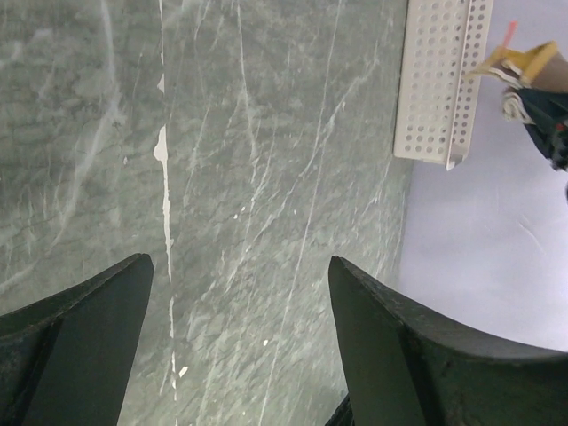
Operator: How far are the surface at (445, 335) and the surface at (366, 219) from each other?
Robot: Going straight from the surface at (445, 335) to the surface at (366, 219) covers 49.3 centimeters.
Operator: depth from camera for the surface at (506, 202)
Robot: Seen from the camera, the surface at (506, 202) lies at a depth of 71.9 centimeters.
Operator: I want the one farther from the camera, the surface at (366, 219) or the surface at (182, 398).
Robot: Of the surface at (366, 219) and the surface at (182, 398), the one sitting further away is the surface at (366, 219).
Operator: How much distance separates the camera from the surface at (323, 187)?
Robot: The surface at (323, 187) has a depth from the camera of 42.4 centimeters.
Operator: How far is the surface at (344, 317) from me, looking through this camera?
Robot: The distance from the camera to the surface at (344, 317) is 12.4 centimeters.
